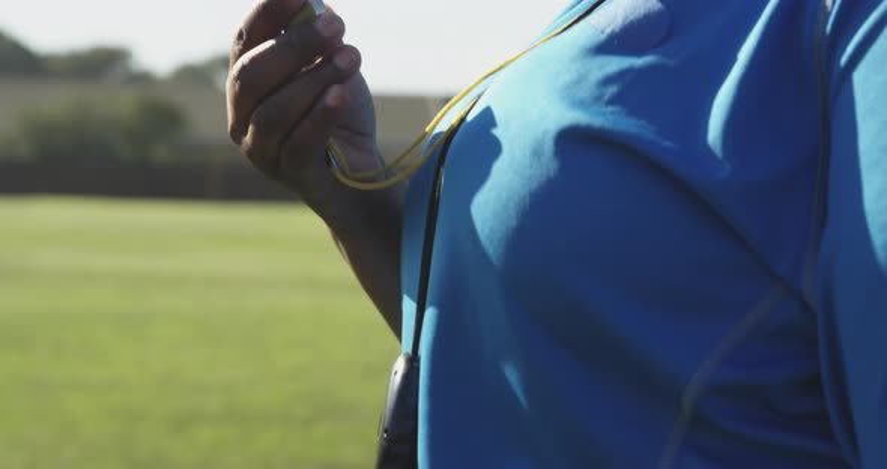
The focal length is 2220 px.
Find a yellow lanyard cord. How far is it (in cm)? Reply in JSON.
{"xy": [426, 155], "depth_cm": 173.7}
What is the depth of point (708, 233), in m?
1.538
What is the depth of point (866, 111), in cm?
146.3
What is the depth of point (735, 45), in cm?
156.6
